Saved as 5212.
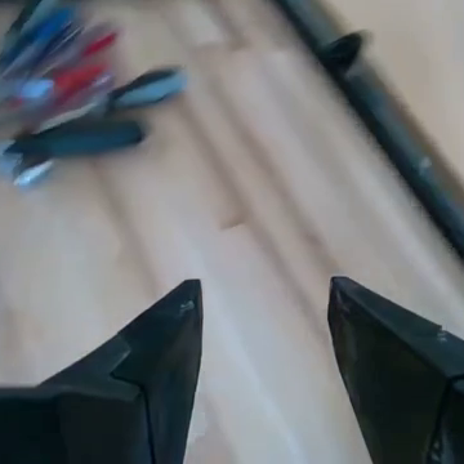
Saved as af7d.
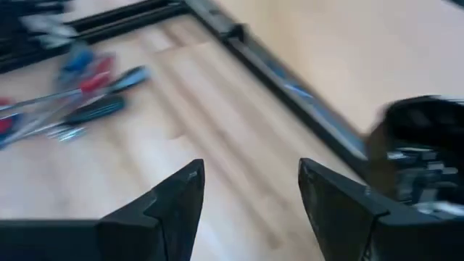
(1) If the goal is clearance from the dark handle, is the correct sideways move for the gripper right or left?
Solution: right
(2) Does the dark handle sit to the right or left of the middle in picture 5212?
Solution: left
